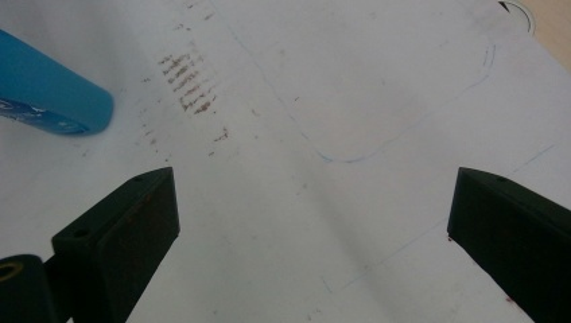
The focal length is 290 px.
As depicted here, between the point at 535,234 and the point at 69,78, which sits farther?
the point at 69,78

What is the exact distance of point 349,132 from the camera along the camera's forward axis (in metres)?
0.24

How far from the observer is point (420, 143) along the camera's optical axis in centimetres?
23.0

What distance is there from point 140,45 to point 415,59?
10.10 inches

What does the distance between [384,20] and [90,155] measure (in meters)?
0.29

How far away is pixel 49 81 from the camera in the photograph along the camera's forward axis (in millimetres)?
207

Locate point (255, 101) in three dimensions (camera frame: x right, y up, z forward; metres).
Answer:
(-0.026, 0.053, 0.257)

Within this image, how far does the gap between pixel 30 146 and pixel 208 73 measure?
0.19 m

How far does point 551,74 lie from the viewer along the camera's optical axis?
228mm

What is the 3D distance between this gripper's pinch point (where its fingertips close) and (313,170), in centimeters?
12.6

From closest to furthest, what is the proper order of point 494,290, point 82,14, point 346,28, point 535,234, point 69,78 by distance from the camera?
point 535,234 → point 494,290 → point 69,78 → point 346,28 → point 82,14

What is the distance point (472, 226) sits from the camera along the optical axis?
3.34 inches

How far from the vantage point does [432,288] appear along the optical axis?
0.21 meters

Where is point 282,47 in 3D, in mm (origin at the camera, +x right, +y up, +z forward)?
(-2, 104, 265)

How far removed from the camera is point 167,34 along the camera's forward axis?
284mm

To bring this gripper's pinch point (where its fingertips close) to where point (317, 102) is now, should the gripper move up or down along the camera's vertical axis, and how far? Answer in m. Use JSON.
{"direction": "up", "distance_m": 0.059}

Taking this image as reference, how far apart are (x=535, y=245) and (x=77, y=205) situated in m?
0.31

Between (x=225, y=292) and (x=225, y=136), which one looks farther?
(x=225, y=136)

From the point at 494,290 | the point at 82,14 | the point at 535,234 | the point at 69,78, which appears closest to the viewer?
the point at 535,234

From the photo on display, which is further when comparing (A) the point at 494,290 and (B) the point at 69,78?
(B) the point at 69,78

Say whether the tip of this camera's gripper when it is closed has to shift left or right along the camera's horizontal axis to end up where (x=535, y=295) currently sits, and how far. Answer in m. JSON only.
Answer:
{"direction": "right", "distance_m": 0.048}

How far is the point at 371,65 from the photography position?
9.83 inches

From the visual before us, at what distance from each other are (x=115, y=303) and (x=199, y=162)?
19.5 centimetres

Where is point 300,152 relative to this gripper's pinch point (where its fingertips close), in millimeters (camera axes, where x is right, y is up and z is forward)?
(5, 16, 130)

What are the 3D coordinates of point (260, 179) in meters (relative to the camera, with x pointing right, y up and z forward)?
(-0.020, -0.014, 0.242)

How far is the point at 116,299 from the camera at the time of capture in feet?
0.21

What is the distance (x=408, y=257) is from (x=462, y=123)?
0.11 m
